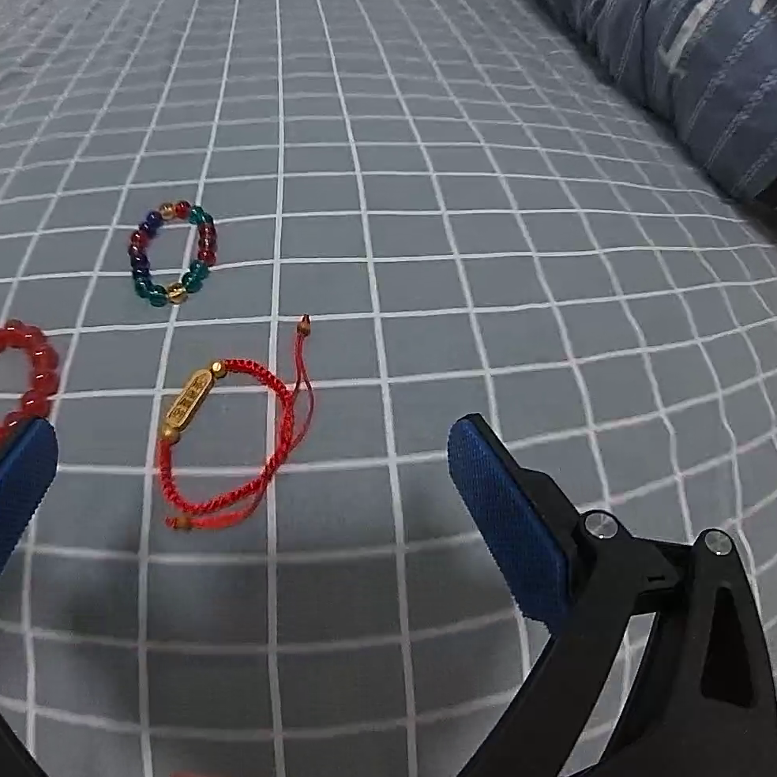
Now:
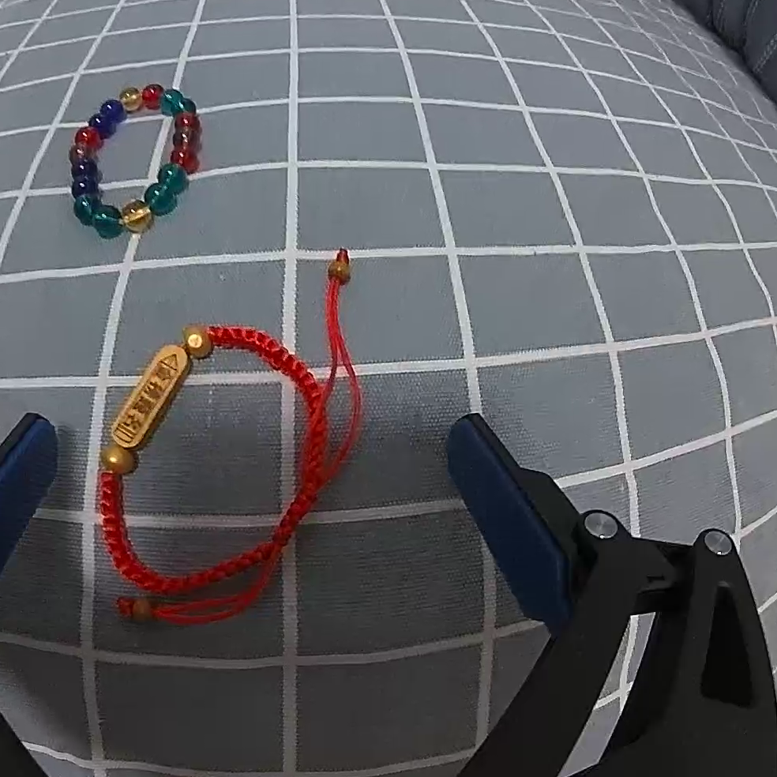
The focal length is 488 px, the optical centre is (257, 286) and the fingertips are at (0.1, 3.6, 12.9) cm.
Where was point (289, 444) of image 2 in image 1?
[271, 427]
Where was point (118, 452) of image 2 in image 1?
[169, 430]
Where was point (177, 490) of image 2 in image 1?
[204, 453]
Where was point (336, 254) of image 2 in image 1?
[302, 318]
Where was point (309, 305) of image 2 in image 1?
[284, 348]
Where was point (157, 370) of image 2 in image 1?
[194, 383]
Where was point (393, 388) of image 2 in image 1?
[333, 395]
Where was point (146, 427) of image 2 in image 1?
[187, 415]
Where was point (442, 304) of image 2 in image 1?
[368, 347]
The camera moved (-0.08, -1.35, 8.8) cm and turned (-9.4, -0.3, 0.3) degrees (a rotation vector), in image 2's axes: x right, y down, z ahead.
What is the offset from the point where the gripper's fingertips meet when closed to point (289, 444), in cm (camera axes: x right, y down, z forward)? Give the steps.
In image 1: (271, 427)
Lens distortion: small
With the camera's turn undone = (271, 427) rotated by (9.4, 0.3, -0.3) degrees = (274, 343)
Shift in y = 343 - 444 = -101 px
Pixels from centre = 343 - 286 = 57 px
Depth = (focal length * move down - pixels from centre * move ahead) / shift = (488 * (-1.35) - 57 * 8.8) / (-101) = (-658.8 - 501.6) / (-101) = -1160.4 / (-101) = 11.5 cm
Right of the camera ~ 0.8 cm
Down from the camera ~ 3.9 cm
From the fingertips = (right, down, depth) - fingertips = (0.8, 3.9, 11.5) - (0.1, 3.6, 12.9) = (0.7, 0.3, -1.4) cm
Would the fingertips close on that exact spot? yes
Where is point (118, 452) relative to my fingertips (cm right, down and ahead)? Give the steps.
In image 1: (169, 430)
Lens distortion: small
With the camera's turn undone = (169, 430) rotated by (9.4, 0.3, -0.3) degrees = (175, 347)
Shift in y = 347 - 452 = -105 px
Pixels from centre = 347 - 286 = 61 px
Depth = (focal length * move down - pixels from centre * move ahead) / shift = (488 * (-1.35) - 61 * 8.8) / (-105) = (-658.8 - 536.8) / (-105) = -1195.6 / (-105) = 11.4 cm
Right of the camera ~ -3.5 cm
Down from the camera ~ 4.2 cm
From the fingertips = (right, down, depth) - fingertips = (-3.5, 4.2, 11.4) - (0.1, 3.6, 12.9) = (-3.6, 0.6, -1.5) cm
Would the fingertips close on that exact spot? maybe
